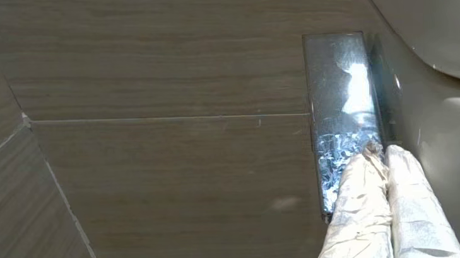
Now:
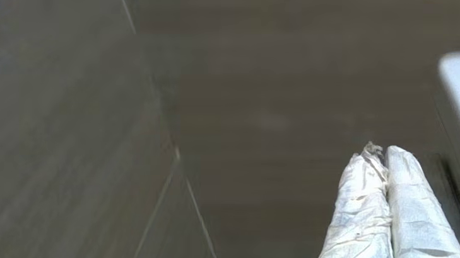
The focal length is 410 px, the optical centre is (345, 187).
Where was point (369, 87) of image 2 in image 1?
[283, 14]
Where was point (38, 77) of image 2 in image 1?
out of view
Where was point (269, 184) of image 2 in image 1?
[161, 163]
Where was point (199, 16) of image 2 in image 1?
out of view
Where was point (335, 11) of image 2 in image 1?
out of view
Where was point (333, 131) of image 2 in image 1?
[240, 81]
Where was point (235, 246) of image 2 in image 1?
[127, 256]
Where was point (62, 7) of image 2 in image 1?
out of view
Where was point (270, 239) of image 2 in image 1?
[173, 244]
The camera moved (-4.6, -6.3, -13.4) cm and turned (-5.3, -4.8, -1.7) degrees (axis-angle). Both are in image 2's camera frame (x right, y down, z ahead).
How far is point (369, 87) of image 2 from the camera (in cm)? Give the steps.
In image 1: (283, 14)
Lens distortion: small
Without the rotation = (283, 14) rotated by (5.3, 4.8, 1.7) degrees = (322, -32)
Parallax in y = -32 - 87 = -119 px
Pixels from centre = -32 - 187 = -219 px
Depth = (focal length * move down - pixels from centre * move ahead) / parallax = (410 * (-6.3) - (-219) * (-13.4)) / (-119) = (-2583 - 2934.6) / (-119) = -5517.6 / (-119) = 46.4 cm
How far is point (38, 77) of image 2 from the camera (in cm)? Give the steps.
In image 1: out of view, so can't triangulate
Depth by eye ~ 27.3 cm
